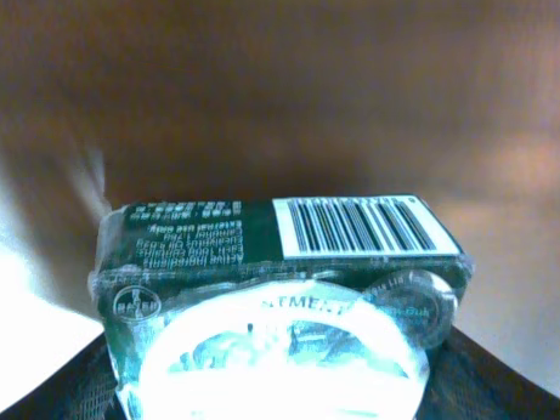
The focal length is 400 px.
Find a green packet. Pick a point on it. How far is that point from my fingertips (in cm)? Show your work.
Where the fingertips would meet: at (262, 344), depth ~ 9.5 cm
Green packet: at (276, 302), depth ~ 6.2 cm
Ahead = object depth - fingertip depth = 6.2 - 9.5 = -3.3 cm
Right of the fingertips ~ 0.2 cm
Down from the fingertips ~ -1.9 cm
Total distance = sqrt(ahead**2 + right**2 + down**2) = sqrt((-3.3)**2 + 0.2**2 + (-1.9)**2) = 3.8 cm
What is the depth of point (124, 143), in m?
0.07
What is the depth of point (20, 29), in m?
0.06
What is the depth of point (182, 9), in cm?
6.6
